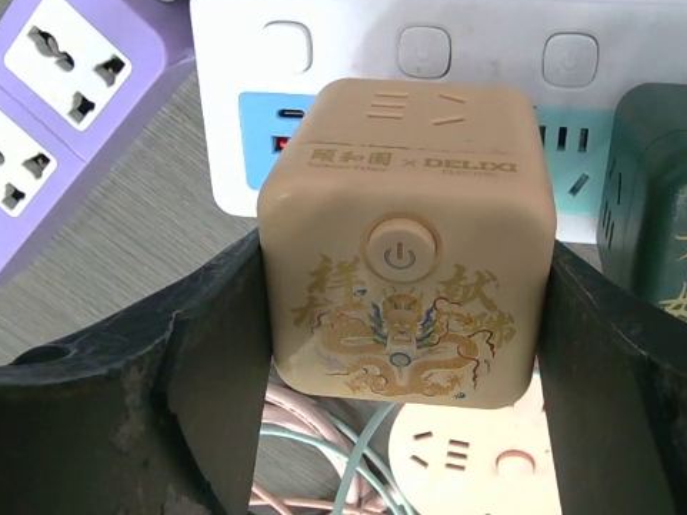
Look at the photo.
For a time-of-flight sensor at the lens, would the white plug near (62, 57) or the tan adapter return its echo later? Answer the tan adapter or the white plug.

the white plug

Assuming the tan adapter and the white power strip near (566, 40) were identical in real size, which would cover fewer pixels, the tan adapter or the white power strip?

the white power strip

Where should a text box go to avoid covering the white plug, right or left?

right

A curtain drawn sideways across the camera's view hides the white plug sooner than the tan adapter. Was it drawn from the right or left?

left

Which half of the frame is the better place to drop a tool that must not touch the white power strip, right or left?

left

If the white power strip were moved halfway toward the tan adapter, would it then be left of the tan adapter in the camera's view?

no

